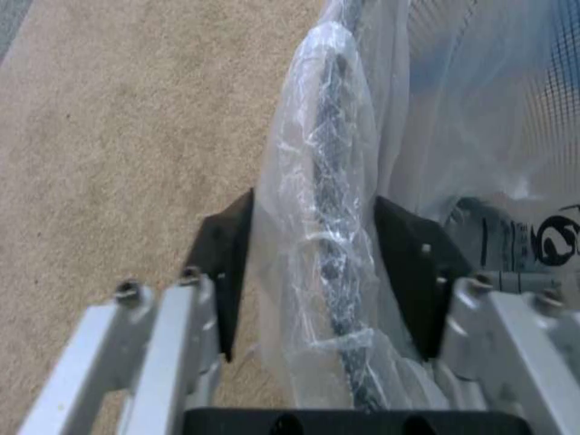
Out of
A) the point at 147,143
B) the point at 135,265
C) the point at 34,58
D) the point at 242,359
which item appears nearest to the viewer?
the point at 242,359

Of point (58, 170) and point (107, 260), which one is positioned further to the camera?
point (58, 170)

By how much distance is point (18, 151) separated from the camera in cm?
46.0

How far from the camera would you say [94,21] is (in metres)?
0.510

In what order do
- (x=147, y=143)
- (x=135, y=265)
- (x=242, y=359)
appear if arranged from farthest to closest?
(x=147, y=143) → (x=135, y=265) → (x=242, y=359)

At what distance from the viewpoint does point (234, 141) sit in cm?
39.8

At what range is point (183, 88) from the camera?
435mm

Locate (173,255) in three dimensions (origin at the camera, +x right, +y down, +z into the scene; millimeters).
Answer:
(-145, 33, 366)

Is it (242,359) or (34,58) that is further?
(34,58)

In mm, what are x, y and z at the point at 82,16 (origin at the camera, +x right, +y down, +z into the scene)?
(-371, -272, 519)

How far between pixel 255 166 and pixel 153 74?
0.216m

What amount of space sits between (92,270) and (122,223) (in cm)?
5.7

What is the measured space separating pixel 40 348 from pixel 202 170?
0.261 metres

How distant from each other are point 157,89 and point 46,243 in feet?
0.738

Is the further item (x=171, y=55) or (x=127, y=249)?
(x=171, y=55)

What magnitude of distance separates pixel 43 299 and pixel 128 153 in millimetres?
181

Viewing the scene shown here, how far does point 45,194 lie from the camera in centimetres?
42.7

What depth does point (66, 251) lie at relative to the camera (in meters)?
0.394

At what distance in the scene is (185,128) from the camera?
1.366 ft

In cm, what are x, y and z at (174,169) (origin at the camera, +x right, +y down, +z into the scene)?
(-15.6, -5.1, 40.0)

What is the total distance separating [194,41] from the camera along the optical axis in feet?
1.498

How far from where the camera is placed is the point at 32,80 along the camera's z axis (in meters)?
0.499

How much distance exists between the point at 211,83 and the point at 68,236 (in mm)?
254
